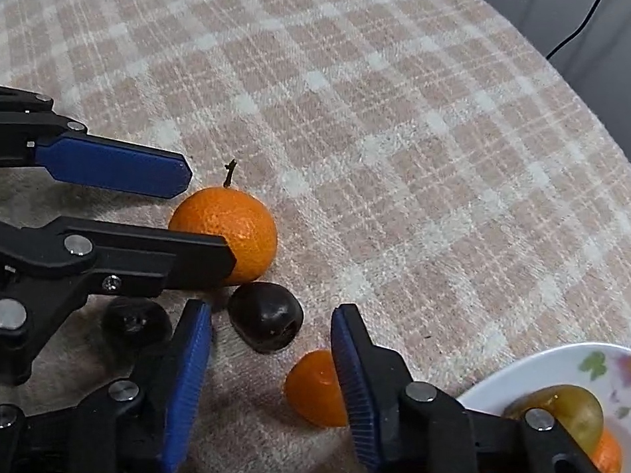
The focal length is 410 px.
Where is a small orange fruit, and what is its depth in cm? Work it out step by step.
Pixel: (224, 212)
Edge pixels: (198, 190), (265, 271)
Span in pixels = √((265 - 198)² + (271 - 190)²) = 105 px
True span ≈ 3.5 cm
Distance from the camera = focal length · true span / span in pixels = 410 · 3.5 / 105 = 13.7 cm
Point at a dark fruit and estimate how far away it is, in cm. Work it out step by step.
Pixel: (265, 313)
Edge pixels: (238, 287), (291, 341)
Span in pixels = √((291 - 238)² + (341 - 287)²) = 76 px
True span ≈ 2.6 cm
Distance from the camera = focal length · true span / span in pixels = 410 · 2.6 / 76 = 14.0 cm
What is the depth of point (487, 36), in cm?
21.5
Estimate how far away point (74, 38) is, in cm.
21.7
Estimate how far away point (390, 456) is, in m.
0.065
